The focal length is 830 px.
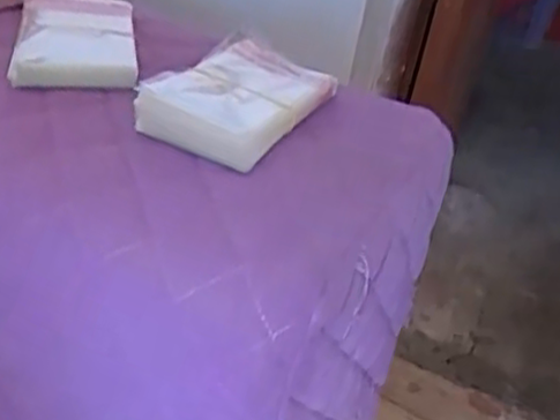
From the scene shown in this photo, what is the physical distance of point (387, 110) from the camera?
0.461 m

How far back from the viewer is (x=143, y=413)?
1.189ft

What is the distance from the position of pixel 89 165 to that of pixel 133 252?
56 mm

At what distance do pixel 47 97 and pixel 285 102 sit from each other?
0.119 metres

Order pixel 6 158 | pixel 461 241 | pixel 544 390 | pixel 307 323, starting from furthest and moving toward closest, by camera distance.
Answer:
pixel 461 241 → pixel 544 390 → pixel 6 158 → pixel 307 323

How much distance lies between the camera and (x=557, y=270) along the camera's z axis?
1.578m

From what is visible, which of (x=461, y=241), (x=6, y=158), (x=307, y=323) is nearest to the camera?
(x=307, y=323)

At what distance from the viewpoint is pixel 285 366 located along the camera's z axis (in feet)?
1.109

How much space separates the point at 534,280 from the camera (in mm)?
1587

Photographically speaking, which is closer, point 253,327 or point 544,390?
point 253,327

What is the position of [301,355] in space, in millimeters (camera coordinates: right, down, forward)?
(8, 59, 339)

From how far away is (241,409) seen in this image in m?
0.348

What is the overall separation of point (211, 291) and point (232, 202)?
0.048 meters

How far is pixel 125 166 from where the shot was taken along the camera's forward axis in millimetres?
386

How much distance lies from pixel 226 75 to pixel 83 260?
12.7 cm

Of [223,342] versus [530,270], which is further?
[530,270]

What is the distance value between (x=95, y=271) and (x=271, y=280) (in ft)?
0.257

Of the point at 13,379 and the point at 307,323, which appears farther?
the point at 13,379

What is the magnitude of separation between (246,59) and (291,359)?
7.14 inches

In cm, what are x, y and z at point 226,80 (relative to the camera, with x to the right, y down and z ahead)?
(-2.7, -6.6, 42.4)

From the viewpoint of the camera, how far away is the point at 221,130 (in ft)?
1.232

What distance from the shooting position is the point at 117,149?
395 mm

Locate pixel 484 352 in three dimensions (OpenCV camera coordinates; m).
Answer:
(0.341, 0.240, 1.439)
